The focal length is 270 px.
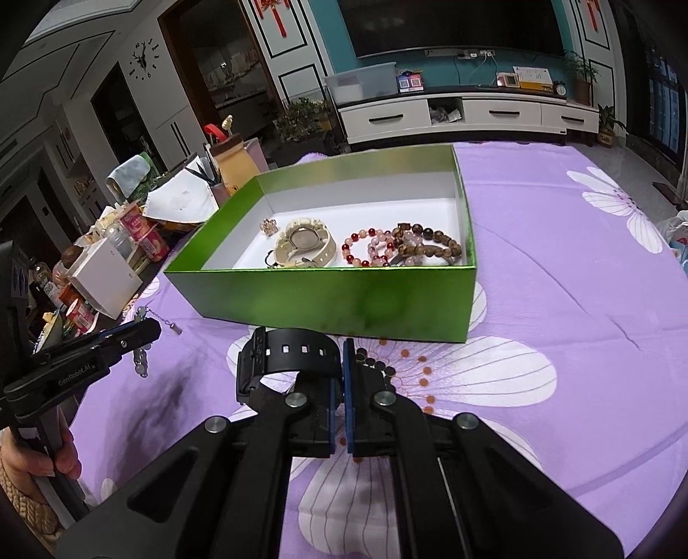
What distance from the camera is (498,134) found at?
1400 millimetres

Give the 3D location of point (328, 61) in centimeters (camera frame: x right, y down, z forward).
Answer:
(-9.0, -165.1, 150.3)

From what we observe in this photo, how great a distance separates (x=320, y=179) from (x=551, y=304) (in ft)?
0.993

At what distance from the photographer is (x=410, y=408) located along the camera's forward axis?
0.245 ft

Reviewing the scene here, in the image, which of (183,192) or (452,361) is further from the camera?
(183,192)

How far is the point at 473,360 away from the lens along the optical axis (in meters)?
0.160

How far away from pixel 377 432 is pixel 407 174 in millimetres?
291

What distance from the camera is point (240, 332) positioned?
24.3cm

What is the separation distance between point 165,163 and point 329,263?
326.6 cm

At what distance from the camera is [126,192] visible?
460mm

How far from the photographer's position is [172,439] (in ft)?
0.557

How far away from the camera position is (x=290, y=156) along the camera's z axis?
5.583 ft

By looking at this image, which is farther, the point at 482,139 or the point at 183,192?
the point at 482,139

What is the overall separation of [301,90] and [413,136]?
974 mm

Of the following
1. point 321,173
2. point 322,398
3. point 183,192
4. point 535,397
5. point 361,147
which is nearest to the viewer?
point 322,398

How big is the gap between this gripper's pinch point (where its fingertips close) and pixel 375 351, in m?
0.069

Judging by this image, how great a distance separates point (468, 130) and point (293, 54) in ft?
4.721

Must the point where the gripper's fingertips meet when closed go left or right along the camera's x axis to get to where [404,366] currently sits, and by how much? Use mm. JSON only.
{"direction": "right", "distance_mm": 44}

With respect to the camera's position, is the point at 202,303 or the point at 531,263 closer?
the point at 531,263

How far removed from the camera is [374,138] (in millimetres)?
1648

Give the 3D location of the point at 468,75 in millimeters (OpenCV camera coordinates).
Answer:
(955, -1525, 1361)

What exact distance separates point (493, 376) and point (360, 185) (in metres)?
0.267

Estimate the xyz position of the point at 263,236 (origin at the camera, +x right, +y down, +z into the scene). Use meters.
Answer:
(-0.108, -0.060, 0.360)

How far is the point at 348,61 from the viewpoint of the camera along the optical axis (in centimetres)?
149.1

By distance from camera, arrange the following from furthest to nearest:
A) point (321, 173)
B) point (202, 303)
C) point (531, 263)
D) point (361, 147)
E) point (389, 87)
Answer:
1. point (361, 147)
2. point (389, 87)
3. point (321, 173)
4. point (202, 303)
5. point (531, 263)

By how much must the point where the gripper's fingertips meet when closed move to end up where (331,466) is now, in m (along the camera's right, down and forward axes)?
(-0.007, 0.082, 0.008)

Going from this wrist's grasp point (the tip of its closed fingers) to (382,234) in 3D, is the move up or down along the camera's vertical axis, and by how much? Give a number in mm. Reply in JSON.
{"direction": "up", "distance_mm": 82}
